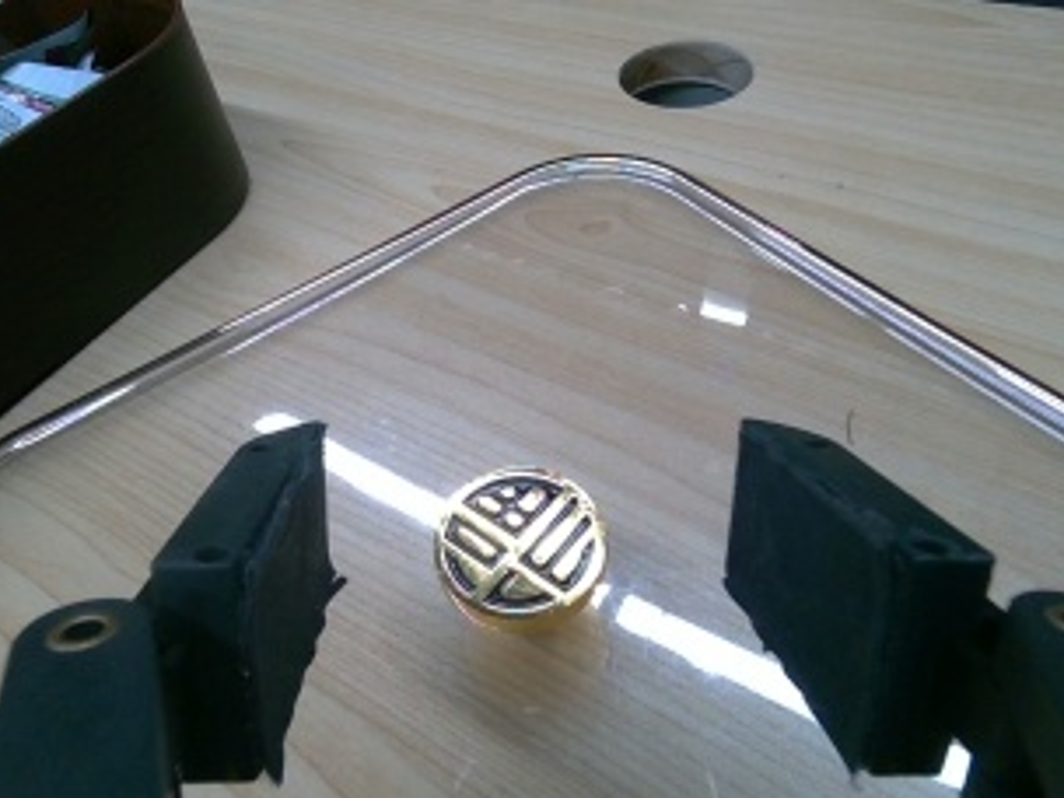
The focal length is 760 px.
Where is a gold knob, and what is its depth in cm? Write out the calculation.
Location: (519, 537)
Endpoints: (435, 551), (603, 551)
Apparent span = 603 - 435 = 168 px
Actual span: about 3.1 cm
Depth = focal length * actual span / apparent span = 760 * 3.1 / 168 = 14.0 cm
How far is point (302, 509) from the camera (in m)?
0.087
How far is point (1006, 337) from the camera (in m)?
0.194
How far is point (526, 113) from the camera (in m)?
0.291
